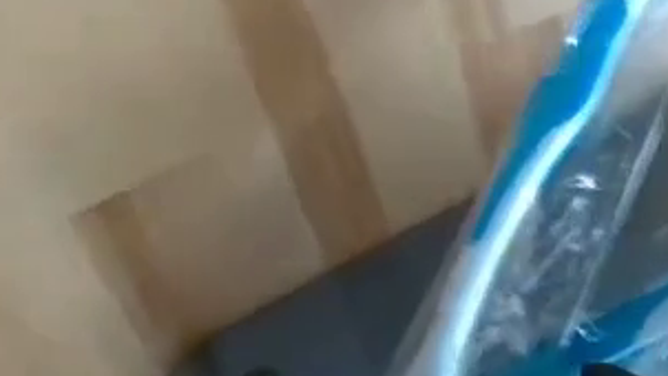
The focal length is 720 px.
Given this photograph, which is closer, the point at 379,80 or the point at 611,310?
the point at 611,310

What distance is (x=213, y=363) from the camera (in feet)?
0.51

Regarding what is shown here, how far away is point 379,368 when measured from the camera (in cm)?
13.6

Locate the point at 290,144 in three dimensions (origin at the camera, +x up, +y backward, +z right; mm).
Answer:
(9, -153, -9)

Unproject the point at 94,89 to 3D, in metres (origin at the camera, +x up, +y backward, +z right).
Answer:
(0.018, -0.136, -0.044)

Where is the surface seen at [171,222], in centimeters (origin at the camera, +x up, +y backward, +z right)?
(-0.7, -14.9, -3.3)

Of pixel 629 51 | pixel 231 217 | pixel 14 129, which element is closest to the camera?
pixel 14 129

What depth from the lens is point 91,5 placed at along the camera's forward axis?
0.431 feet

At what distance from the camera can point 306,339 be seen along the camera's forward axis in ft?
0.49

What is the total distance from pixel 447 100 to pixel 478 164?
0.063 ft

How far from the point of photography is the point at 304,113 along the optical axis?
0.499 ft

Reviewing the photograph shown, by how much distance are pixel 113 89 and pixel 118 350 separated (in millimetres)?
56

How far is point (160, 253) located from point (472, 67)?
0.08 metres

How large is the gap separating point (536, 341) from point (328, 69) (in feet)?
0.23

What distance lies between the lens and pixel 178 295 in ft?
0.51

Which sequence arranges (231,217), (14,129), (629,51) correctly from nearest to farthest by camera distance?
1. (14,129)
2. (231,217)
3. (629,51)

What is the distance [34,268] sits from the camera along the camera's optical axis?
0.14 meters

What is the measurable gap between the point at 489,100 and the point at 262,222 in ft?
0.20

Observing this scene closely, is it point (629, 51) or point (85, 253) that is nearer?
point (85, 253)

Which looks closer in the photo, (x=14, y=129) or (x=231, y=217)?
(x=14, y=129)

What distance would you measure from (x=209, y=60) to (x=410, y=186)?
55 mm

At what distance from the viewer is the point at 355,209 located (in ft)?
0.54

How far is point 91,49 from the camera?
5.26 inches
